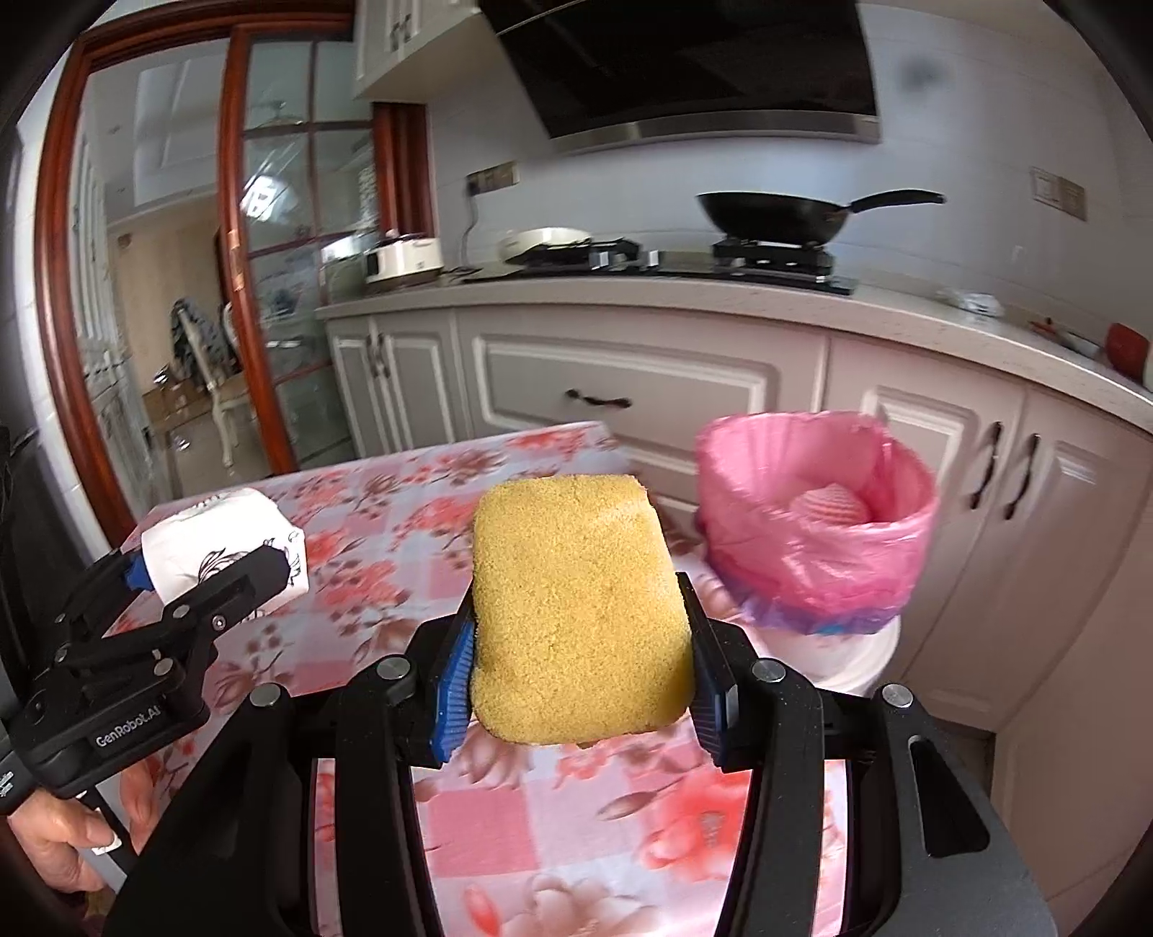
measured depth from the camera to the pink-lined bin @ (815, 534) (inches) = 11
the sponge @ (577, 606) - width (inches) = 2
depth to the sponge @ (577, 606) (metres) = 0.09
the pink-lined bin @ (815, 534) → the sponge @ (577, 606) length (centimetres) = 25
